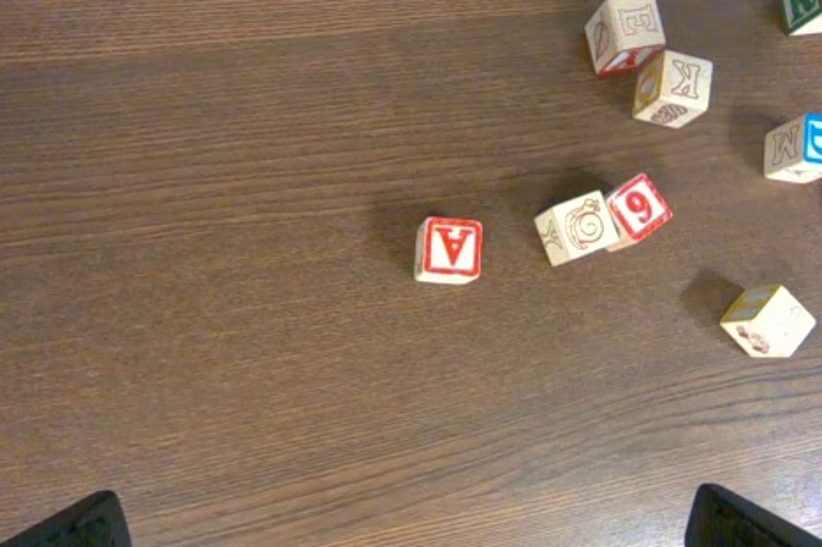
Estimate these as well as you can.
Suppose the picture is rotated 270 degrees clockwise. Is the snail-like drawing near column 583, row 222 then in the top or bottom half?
top

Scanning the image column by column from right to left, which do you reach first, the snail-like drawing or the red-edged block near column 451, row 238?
the snail-like drawing

